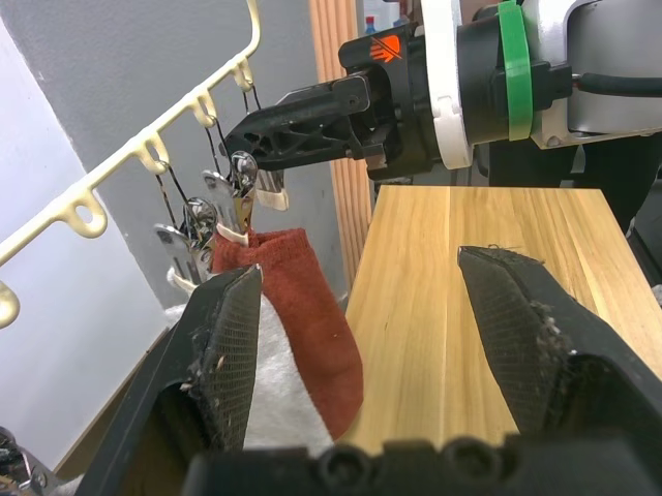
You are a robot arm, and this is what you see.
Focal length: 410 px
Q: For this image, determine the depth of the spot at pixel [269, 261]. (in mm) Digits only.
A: 185
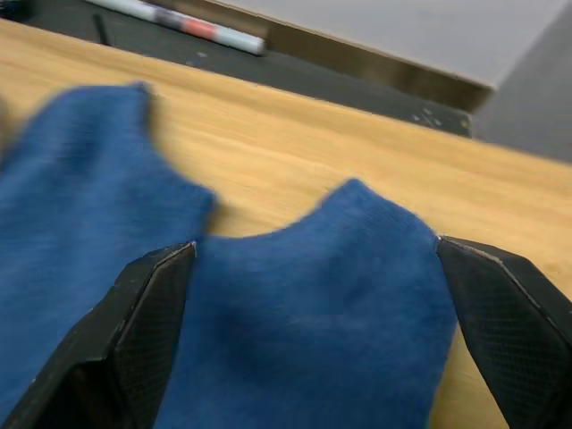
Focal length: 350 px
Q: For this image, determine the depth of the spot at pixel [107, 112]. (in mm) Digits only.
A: 145
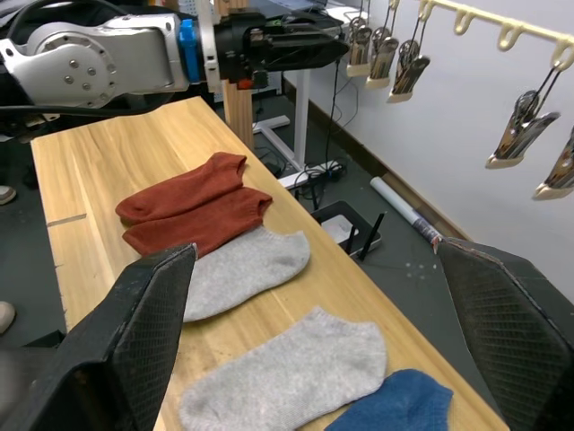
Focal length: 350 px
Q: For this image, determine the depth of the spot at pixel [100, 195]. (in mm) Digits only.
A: 490
